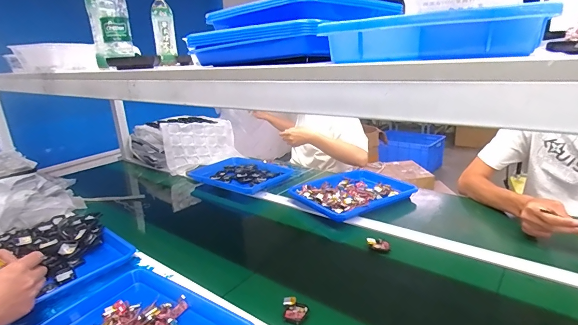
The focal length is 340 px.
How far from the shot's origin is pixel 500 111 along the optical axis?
287mm

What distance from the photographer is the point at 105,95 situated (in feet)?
2.19

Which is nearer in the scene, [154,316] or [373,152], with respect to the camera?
[154,316]

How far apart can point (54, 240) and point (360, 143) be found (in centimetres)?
100.3

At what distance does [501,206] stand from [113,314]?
89.8 centimetres

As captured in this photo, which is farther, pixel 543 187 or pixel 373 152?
pixel 373 152

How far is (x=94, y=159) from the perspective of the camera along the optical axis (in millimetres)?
1988

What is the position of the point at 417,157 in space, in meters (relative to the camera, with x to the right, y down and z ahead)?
(1.002, -0.042, 2.693)

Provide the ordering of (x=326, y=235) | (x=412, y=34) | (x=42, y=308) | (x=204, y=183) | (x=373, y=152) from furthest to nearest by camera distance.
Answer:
(x=373, y=152)
(x=204, y=183)
(x=326, y=235)
(x=42, y=308)
(x=412, y=34)

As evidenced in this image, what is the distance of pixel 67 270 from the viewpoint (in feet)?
2.30

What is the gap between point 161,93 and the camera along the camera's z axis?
0.56 meters

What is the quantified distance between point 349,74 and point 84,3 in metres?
0.69

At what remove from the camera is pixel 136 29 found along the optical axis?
95.4 centimetres

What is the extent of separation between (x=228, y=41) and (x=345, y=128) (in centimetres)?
89.9

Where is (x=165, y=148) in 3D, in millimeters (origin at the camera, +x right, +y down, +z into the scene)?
(-468, -54, 1276)

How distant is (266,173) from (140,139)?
601 millimetres

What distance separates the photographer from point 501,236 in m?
0.83

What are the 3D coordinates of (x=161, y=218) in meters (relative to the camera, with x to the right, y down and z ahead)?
(-0.531, 0.234, 1.398)

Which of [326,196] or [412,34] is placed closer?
[412,34]

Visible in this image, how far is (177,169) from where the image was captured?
127.8 cm

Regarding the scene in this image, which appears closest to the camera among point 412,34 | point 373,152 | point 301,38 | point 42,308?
point 412,34

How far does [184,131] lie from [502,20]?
47.98 inches

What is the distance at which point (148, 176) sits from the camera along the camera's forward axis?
1455 millimetres
